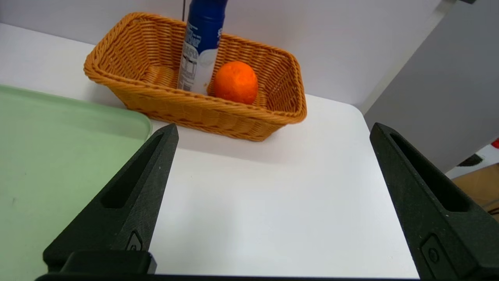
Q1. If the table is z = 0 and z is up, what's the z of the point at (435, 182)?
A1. Its height is 0.242 meters.

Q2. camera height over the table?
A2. The camera is at 0.295 meters.

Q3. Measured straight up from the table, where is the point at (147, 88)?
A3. It's 0.086 meters up.

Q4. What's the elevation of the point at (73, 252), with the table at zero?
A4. It's 0.227 meters up.

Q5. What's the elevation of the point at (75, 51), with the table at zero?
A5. It's 0.000 meters up.

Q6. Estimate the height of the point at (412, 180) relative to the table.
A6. Its height is 0.240 meters.

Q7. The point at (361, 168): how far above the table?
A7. It's 0.000 meters up.

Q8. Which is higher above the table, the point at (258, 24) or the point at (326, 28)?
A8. The point at (326, 28) is higher.

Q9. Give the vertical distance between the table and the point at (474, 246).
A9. Its height is 0.248 meters.

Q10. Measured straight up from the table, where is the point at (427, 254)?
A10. Its height is 0.232 meters.

